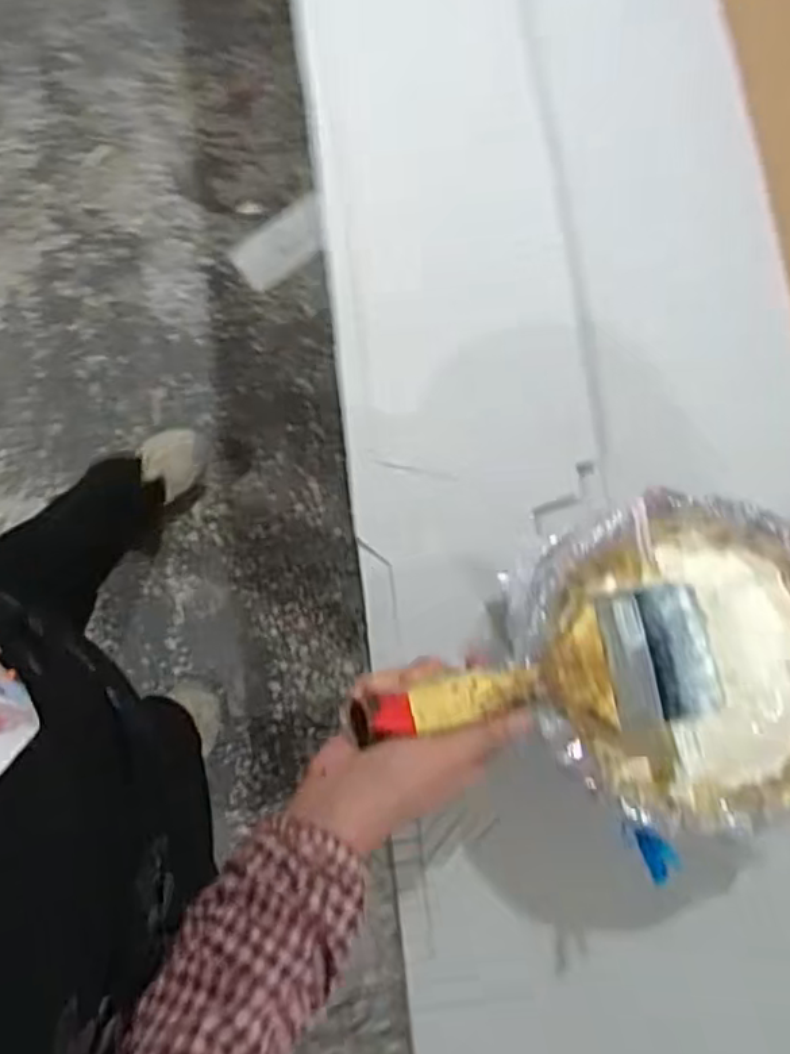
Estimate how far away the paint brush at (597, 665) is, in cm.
46.5
